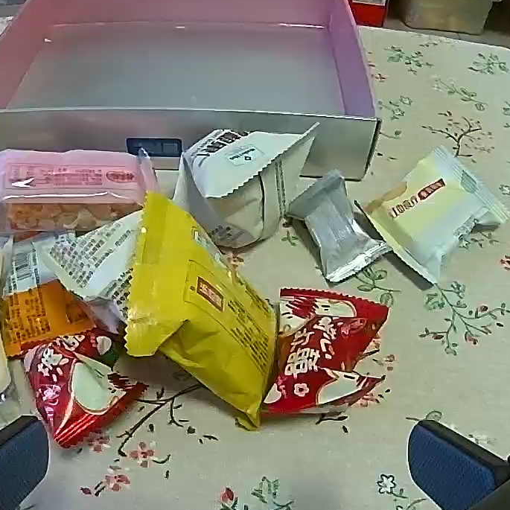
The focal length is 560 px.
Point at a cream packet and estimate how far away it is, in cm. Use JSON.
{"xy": [238, 182], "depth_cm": 24.5}
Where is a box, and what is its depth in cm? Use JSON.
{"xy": [159, 62], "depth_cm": 39.4}
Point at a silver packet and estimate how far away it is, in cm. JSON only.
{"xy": [325, 210], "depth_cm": 28.6}
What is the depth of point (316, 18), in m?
0.423
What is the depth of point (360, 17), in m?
1.036
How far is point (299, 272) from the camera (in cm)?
28.1
